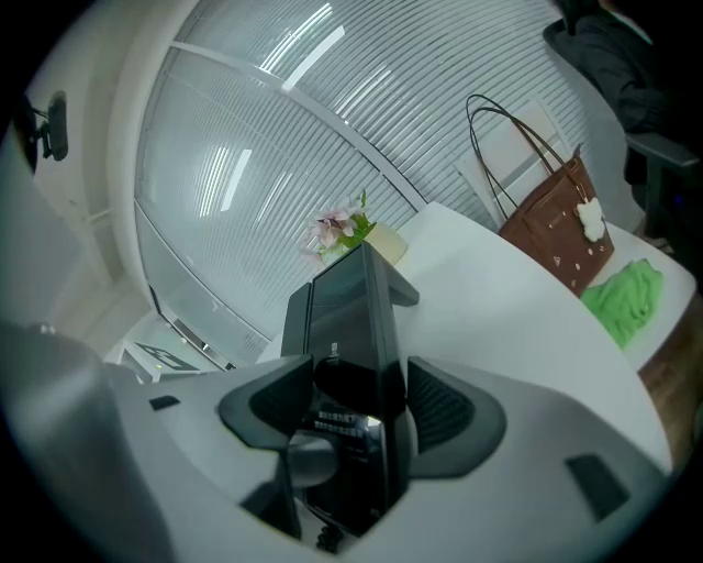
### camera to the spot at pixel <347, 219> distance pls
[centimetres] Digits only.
25.6

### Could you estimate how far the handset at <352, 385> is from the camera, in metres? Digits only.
0.094

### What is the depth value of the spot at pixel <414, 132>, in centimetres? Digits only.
33.8

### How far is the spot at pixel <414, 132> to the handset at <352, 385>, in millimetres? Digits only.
525

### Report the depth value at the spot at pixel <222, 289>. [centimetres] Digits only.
76.9

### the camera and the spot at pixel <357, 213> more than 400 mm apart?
no

